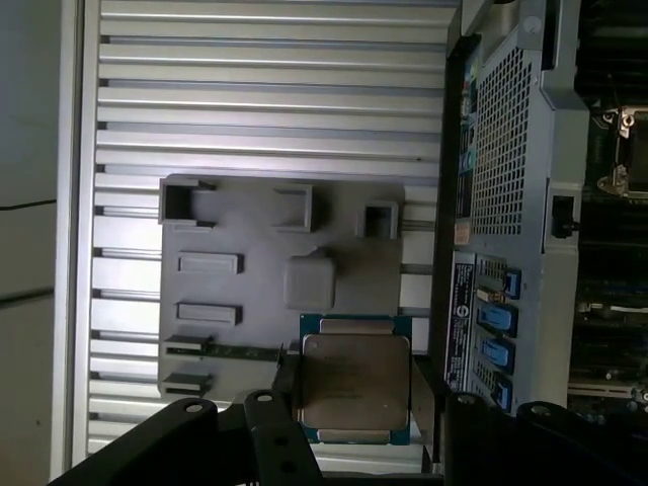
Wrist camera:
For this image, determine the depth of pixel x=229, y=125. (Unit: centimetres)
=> Roughly 36.7 cm.
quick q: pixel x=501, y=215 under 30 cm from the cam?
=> yes
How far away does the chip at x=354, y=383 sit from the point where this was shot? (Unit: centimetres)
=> The chip at x=354, y=383 sits about 15.8 cm away.
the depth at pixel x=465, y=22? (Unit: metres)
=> The depth is 0.288 m.
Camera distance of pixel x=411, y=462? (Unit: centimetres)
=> Somewhere near 36.9 cm.
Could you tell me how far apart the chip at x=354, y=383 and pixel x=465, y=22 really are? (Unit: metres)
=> roughly 0.268 m
